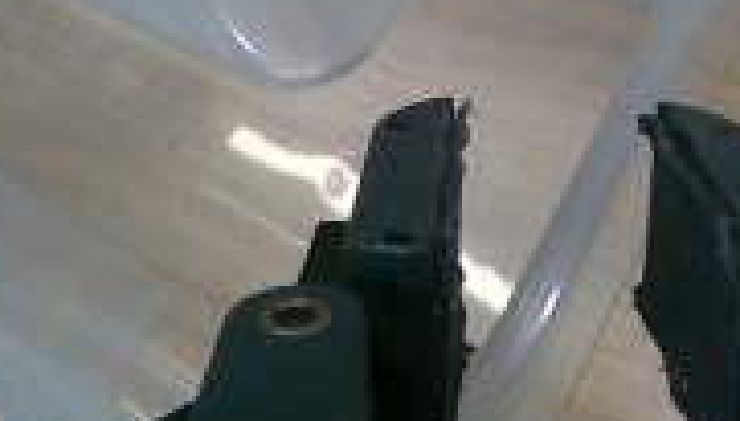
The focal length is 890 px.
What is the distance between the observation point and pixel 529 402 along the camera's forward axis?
0.620ft

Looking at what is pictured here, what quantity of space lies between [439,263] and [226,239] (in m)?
0.148

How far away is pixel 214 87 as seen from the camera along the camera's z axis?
23.9 cm

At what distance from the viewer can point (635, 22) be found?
0.215 m

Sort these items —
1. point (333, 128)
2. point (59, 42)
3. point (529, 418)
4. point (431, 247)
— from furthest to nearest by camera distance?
point (59, 42)
point (333, 128)
point (529, 418)
point (431, 247)

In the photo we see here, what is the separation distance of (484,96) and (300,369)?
15.9 centimetres

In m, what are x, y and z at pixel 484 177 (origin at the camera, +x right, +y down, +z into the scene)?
(0.028, -0.008, 0.210)

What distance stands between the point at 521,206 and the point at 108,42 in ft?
0.414

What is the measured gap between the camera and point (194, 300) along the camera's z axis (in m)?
0.219

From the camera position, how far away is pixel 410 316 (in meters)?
0.078

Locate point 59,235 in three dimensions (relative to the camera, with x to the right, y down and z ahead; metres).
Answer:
(-0.077, 0.005, 0.234)

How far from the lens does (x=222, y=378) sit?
0.224ft

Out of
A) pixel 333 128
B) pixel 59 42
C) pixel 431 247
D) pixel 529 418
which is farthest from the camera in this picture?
pixel 59 42

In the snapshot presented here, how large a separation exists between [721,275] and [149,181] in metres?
0.179

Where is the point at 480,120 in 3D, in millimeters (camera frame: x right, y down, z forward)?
(27, -22, 216)

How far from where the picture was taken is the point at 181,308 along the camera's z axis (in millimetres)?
218

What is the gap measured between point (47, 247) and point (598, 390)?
0.139 metres

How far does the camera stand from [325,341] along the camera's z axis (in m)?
0.071

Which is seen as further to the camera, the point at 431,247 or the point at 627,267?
the point at 627,267

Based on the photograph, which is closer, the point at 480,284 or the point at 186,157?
the point at 480,284

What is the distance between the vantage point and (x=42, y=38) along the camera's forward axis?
26.0cm

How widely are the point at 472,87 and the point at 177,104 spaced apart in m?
0.079

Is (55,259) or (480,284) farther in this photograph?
(55,259)
